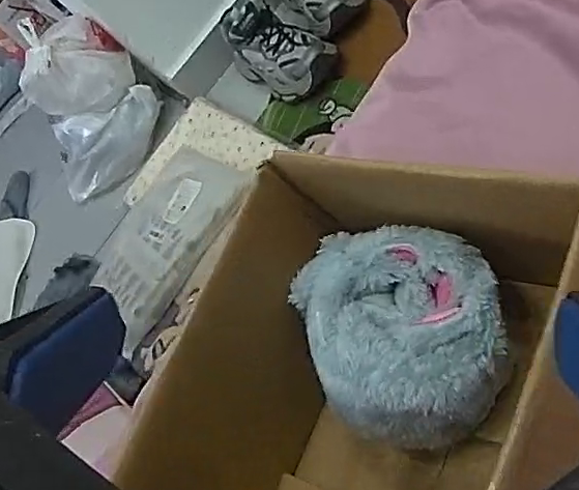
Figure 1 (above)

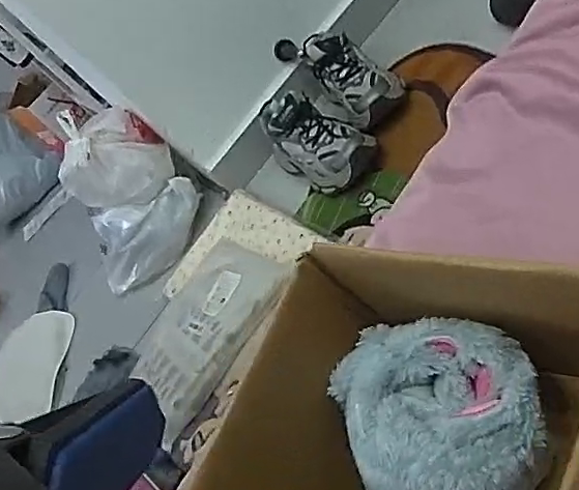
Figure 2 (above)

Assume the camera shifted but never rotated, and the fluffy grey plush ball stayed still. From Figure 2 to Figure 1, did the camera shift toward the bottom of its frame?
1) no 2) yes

2

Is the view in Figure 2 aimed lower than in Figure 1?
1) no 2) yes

1

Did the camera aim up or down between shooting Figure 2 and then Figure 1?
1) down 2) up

1

